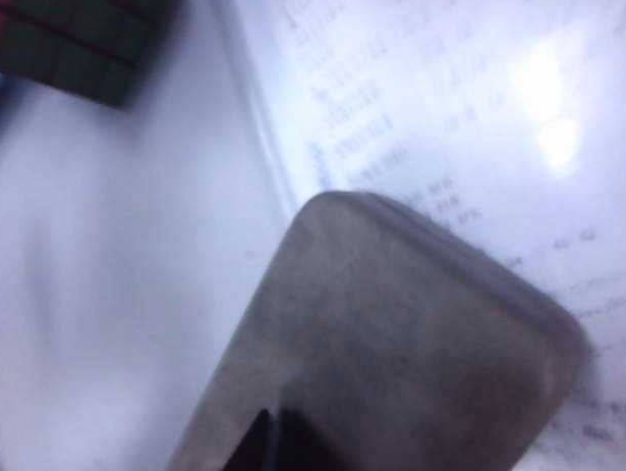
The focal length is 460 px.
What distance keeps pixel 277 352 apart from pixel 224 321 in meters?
0.065

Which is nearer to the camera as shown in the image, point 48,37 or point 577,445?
point 577,445

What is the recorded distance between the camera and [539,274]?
0.352 ft

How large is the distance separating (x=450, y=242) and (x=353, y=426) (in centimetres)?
4.7

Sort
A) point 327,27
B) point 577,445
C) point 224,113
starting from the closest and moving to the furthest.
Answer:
point 577,445 < point 327,27 < point 224,113

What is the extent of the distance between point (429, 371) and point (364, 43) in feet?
0.306

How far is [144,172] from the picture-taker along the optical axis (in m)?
0.185

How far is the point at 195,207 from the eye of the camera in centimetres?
17.1

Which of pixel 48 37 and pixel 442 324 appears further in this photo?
pixel 48 37

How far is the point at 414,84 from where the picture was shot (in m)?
0.124

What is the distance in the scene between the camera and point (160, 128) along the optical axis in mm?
181

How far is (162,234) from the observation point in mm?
179

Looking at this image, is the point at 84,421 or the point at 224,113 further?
the point at 84,421

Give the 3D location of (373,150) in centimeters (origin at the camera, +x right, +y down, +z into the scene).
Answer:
(1.7, -2.4, 13.0)

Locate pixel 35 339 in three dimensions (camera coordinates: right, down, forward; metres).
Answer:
(-0.130, 0.049, 0.219)

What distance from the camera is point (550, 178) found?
0.107m

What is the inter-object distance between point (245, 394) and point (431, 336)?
46mm

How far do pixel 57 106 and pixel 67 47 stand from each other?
61 millimetres

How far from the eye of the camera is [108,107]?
0.196m

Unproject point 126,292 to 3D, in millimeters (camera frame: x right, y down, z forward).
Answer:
(-75, 23, 188)

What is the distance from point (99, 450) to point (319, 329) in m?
0.150

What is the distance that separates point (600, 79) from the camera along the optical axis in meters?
0.102

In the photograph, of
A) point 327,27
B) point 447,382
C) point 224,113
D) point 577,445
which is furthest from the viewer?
point 224,113
